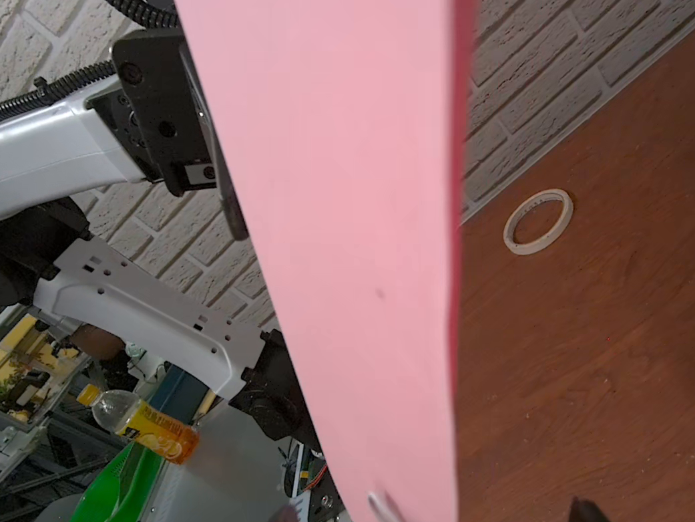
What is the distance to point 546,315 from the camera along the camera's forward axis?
414 millimetres

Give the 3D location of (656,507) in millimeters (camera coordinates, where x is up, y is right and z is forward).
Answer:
(-145, 193, 245)

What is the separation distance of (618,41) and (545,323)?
44.5 cm

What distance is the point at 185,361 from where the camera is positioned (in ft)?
1.612

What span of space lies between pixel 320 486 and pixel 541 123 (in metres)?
0.563

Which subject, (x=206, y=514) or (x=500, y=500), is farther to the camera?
(x=206, y=514)

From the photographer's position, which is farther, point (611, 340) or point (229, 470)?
point (229, 470)

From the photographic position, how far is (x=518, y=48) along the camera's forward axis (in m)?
0.613

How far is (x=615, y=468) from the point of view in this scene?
0.913 ft

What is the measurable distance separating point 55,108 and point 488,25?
51.0 cm

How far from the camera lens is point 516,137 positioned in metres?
0.670

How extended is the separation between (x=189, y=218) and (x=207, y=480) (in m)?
0.392

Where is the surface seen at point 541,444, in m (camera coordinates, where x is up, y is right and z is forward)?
(-0.138, 0.157, 0.335)

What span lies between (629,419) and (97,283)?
1.508ft

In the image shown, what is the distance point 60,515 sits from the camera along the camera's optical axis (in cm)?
136.8

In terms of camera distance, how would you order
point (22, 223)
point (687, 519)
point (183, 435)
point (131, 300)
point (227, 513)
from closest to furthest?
point (687, 519) < point (22, 223) < point (131, 300) < point (227, 513) < point (183, 435)

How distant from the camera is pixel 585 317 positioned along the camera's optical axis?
0.373 metres

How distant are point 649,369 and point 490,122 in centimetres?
45.8

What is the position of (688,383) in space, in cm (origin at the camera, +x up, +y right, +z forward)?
(-8.0, 23.7, 27.0)

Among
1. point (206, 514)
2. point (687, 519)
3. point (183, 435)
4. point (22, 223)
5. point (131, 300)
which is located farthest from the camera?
point (183, 435)

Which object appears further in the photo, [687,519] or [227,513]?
[227,513]

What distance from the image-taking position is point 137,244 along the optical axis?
32.47 inches

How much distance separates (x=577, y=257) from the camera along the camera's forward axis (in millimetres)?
427
